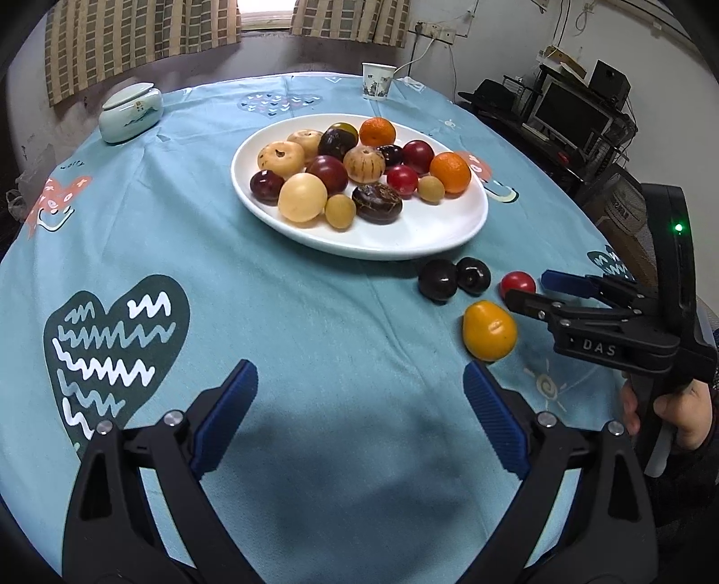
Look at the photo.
The z-distance from the camera to pixel (356,340) is 17.1 centimetres.
The z-distance from the camera to pixel (420,422) is 14.5 centimetres.
The z-distance from the camera to pixel (495,490) is 11.9 centimetres.
The z-distance from the camera to pixel (408,203) is 26.1 centimetres.
The z-distance from the camera to pixel (411,463) is 12.9 centimetres.
The z-distance from the camera to pixel (413,86) is 60.1 centimetres.
Pixel (348,172) has a depth from the camera of 25.3 centimetres.
The Euclidean distance from pixel (356,340) to pixel (495,490) measures 13.6 centimetres.
